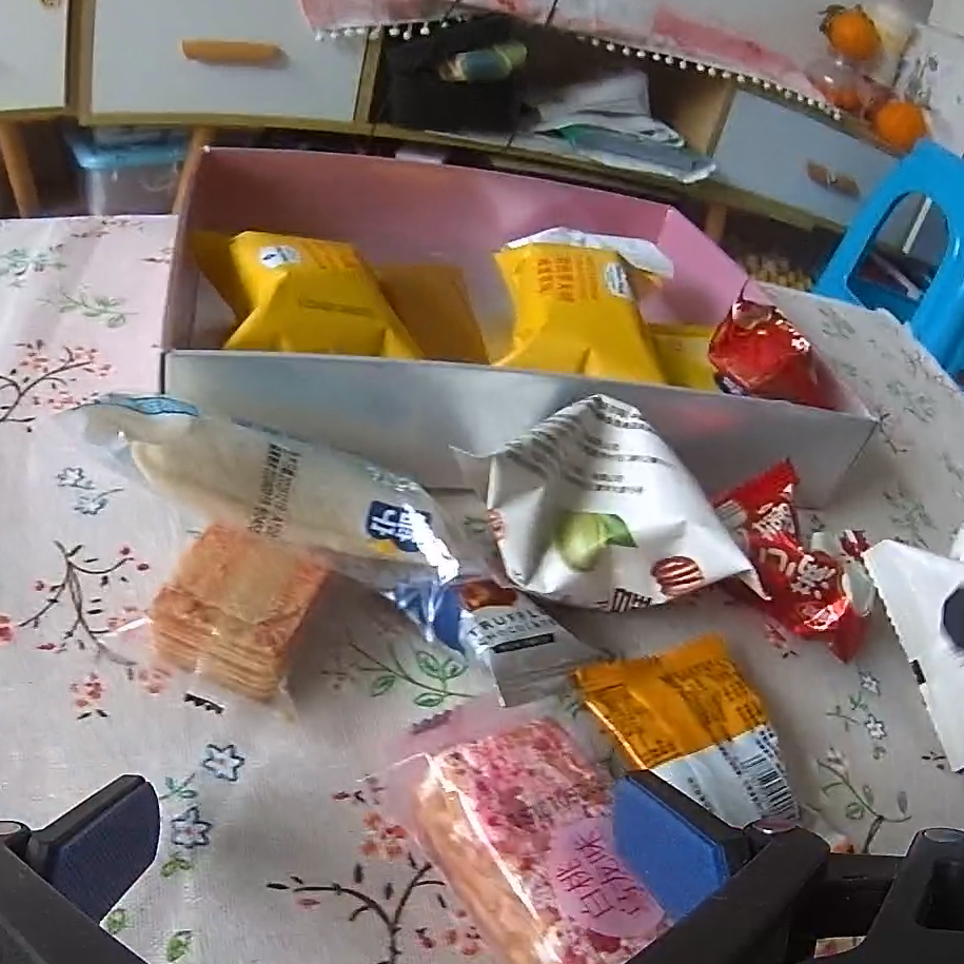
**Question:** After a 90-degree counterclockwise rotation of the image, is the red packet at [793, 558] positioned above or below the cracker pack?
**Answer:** above

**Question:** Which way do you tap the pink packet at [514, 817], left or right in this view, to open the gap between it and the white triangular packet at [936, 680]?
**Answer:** left

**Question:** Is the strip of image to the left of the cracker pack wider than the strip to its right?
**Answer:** no

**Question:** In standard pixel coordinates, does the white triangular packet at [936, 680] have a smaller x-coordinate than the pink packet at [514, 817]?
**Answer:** no

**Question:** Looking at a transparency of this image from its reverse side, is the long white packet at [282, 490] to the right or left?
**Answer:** right

